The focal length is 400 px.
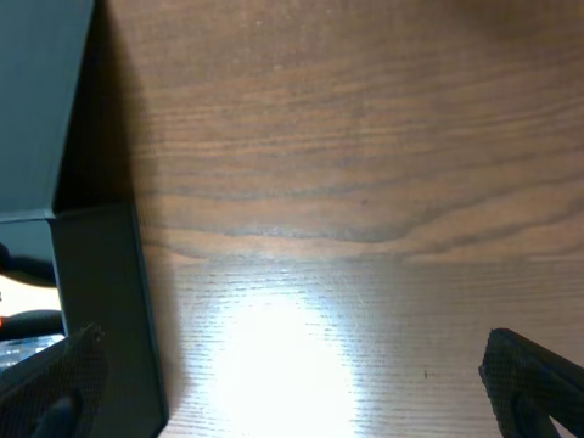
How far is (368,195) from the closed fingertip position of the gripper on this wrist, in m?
0.183

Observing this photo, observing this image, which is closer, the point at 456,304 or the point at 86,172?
the point at 456,304

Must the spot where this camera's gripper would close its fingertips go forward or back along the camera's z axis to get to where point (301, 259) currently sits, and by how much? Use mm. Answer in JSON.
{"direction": "forward", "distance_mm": 183}

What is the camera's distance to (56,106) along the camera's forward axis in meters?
0.242

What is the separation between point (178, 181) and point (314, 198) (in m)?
0.101

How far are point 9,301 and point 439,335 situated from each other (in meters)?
0.329

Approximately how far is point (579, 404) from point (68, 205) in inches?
13.09

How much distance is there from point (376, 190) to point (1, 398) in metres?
0.229

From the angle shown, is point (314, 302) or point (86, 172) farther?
point (86, 172)

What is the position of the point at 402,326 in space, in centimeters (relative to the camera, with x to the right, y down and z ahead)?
(7.6, 7.4, 27.1)

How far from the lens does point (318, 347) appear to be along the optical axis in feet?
0.934

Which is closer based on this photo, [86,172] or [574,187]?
[574,187]

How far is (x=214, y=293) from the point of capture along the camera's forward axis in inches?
11.60

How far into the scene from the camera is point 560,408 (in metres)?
0.070

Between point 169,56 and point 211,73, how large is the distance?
3.3 centimetres

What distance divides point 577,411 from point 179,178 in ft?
0.869

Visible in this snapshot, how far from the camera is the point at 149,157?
290mm

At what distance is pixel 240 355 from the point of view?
0.297 m

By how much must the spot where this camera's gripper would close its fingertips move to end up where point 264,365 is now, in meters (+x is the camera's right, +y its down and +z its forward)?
(-0.020, 0.075, 0.200)

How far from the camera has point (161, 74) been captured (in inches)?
11.04

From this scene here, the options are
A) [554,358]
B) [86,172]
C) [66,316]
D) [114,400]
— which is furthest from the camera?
[86,172]

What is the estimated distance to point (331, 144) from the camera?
0.264 m

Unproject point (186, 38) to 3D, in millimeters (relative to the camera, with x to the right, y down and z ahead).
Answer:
(-73, -126, 273)

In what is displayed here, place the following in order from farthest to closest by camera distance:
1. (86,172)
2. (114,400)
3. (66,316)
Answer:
1. (86,172)
2. (114,400)
3. (66,316)

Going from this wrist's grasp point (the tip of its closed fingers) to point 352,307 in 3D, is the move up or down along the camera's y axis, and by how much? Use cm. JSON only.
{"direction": "down", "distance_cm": 2.7}

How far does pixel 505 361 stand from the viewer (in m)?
0.086

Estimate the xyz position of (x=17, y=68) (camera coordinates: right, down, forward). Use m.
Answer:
(-0.184, -0.101, 0.262)
